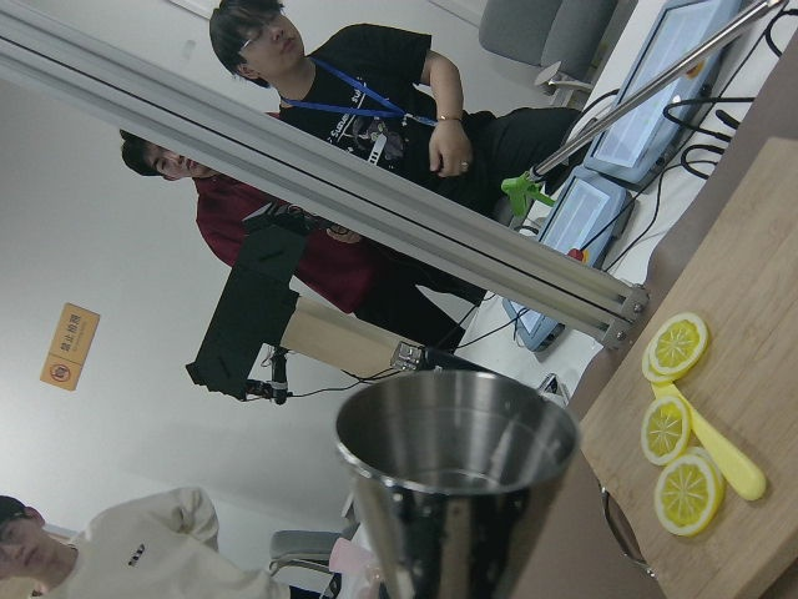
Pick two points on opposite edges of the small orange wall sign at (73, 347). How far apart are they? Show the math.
True size ≈ 15.8 cm
Edges: (51, 340), (87, 353)
Size in pixels = sqrt((87 - 51)^2 + (353 - 340)^2) = 38 px
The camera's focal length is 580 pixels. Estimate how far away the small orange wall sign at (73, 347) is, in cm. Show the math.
Distance = focal length * true size / size in pixels = 580 * 15.8 / 38 = 241.2 cm
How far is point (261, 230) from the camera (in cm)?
116.4
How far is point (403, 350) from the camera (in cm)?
97.4
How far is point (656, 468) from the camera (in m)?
0.475
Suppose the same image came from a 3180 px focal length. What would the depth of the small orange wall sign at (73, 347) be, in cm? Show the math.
Distance = focal length * true size / size in pixels = 3180 * 15.8 / 38 = 1322.2 cm
